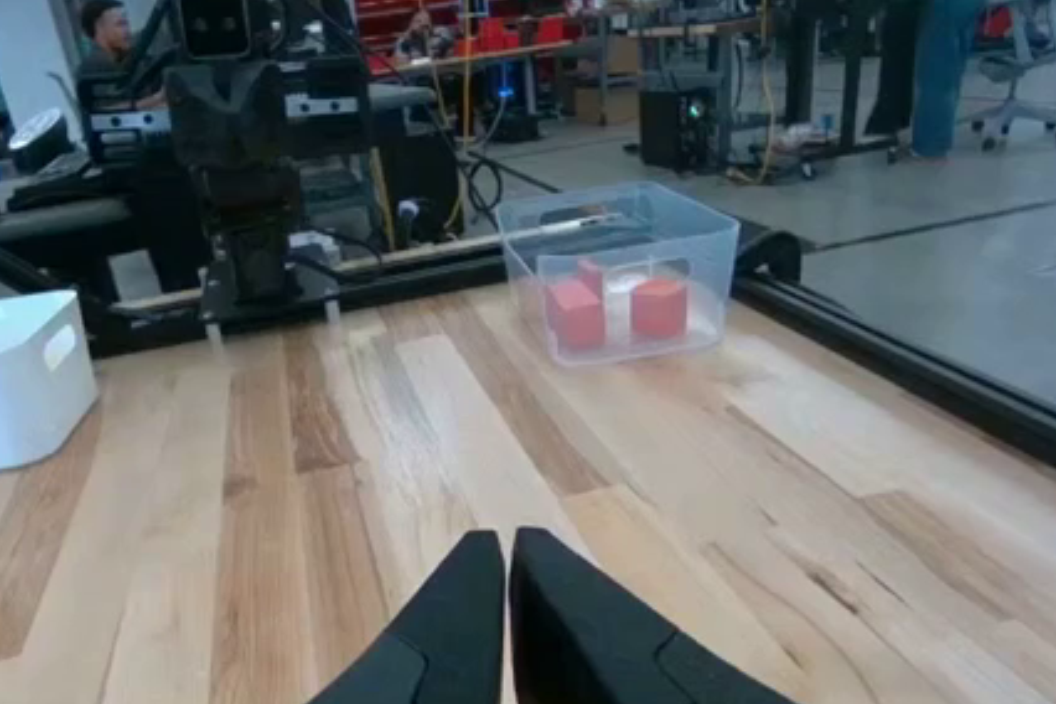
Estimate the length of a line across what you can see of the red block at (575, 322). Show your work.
Real span ≈ 4.7 cm
Edges: (575, 281), (575, 348)
Span in pixels = 348 - 281 = 67 px
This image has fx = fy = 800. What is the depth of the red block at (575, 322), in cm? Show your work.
Depth = focal length * real span / span in pixels = 800 * 4.7 / 67 = 56.1 cm
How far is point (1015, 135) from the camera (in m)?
5.075
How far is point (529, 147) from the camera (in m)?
5.590
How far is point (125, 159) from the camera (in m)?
1.054
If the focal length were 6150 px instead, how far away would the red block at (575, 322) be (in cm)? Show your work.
Depth = focal length * real span / span in pixels = 6150 * 4.7 / 67 = 431.4 cm
